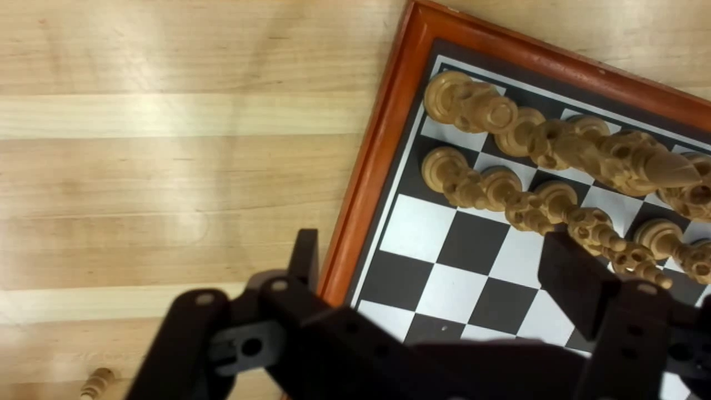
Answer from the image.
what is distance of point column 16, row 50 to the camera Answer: 24.0 cm
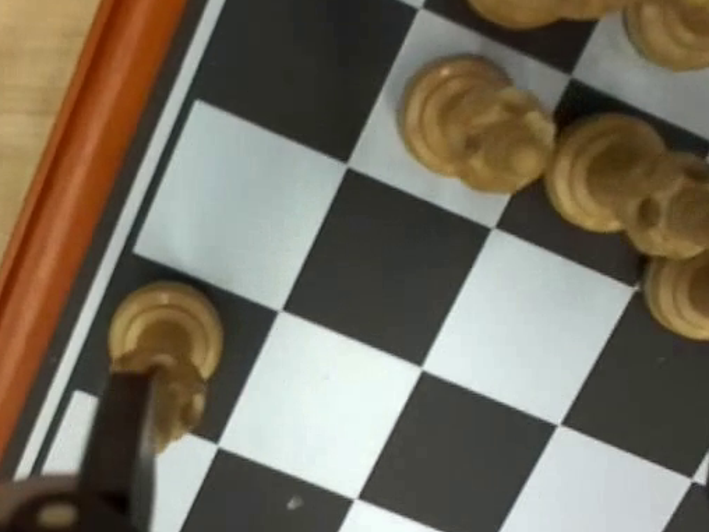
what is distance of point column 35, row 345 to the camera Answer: 25.8 cm
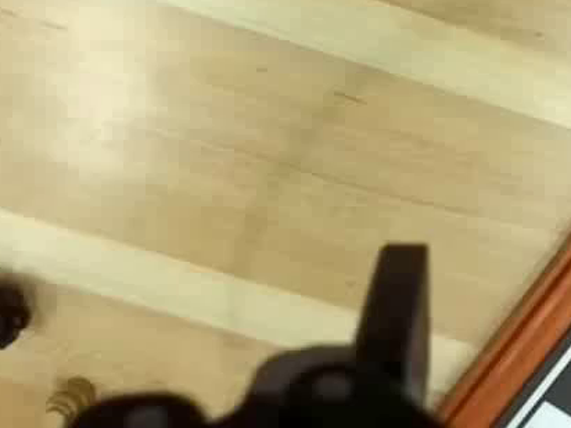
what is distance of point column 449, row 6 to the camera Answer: 39.5 cm
